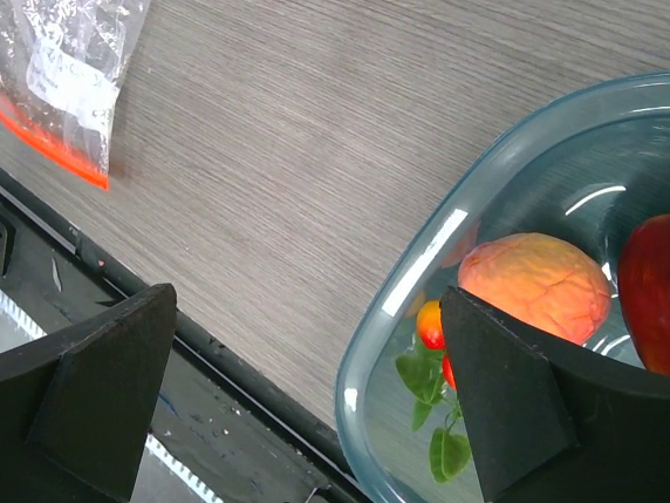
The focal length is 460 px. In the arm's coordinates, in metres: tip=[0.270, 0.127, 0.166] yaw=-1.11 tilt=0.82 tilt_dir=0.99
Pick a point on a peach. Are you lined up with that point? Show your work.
Peach: at (538, 277)
Spot straight below the gripper: (427, 229)
Offset right in the picture ≈ 0.065 m
Offset up in the picture ≈ -0.008 m
Picture right, in the arm's axes = (cos(yaw), sin(yaw)) = (cos(-1.11), sin(-1.11)) = (0.445, -0.896)
Picture up, in the arm's axes = (-sin(yaw), cos(yaw)) = (0.896, 0.445)
Move = offset right · picture right + offset up · picture up = 0.065 · (0.445, -0.896) + (-0.008) · (0.896, 0.445) = (0.022, -0.062) m
Target = tip + move = (0.270, 0.127) + (0.022, -0.062) = (0.292, 0.065) m
Distance to move = √(0.022² + (-0.062)²) = 0.066 m
Lined up (within 0.02 m)? 0.066 ≥ 0.02, so no
